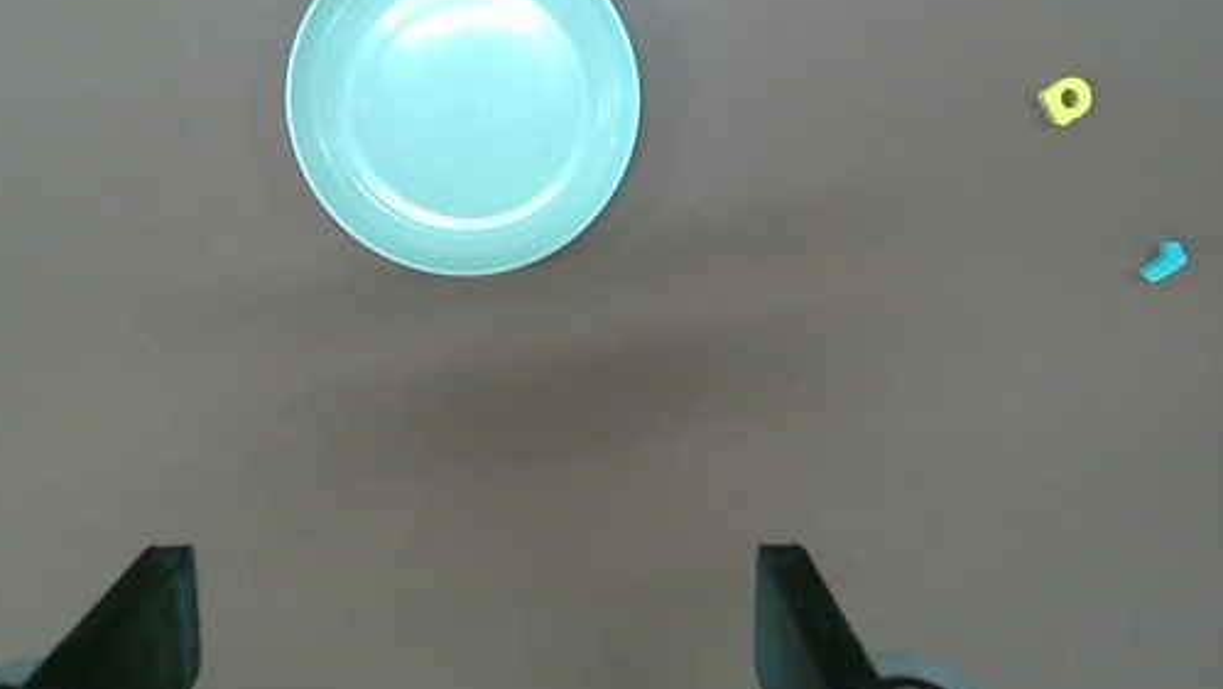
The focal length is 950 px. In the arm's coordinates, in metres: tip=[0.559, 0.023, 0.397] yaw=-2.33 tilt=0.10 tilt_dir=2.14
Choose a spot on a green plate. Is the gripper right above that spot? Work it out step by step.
Green plate: pixel (464, 84)
Where the gripper would land: (537, 189)
Error right in the image: about -0.040 m
Error up in the image: about 0.061 m
Image right, in the arm's axes = (cos(yaw), sin(yaw)) = (cos(-2.33), sin(-2.33)) = (-0.688, -0.725)
Image up, in the arm's axes = (-sin(yaw), cos(yaw)) = (0.725, -0.688)
Move = error right * image right + error up * image up = -0.040 * (-0.688, -0.725) + 0.061 * (0.725, -0.688) = (0.072, -0.013) m
New position = tip + move = (0.559, 0.023) + (0.072, -0.013) = (0.631, 0.010) m
Distance to move = sqrt(0.072^2 + (-0.013)^2) = 0.073 m
Lined up (within 0.02 m)? 0.073 >= 0.02, so no
